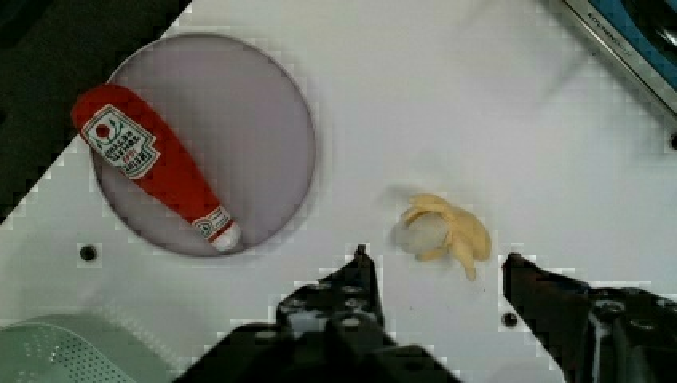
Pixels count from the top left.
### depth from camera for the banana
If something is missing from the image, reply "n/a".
0.536 metres

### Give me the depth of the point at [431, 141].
0.546 metres

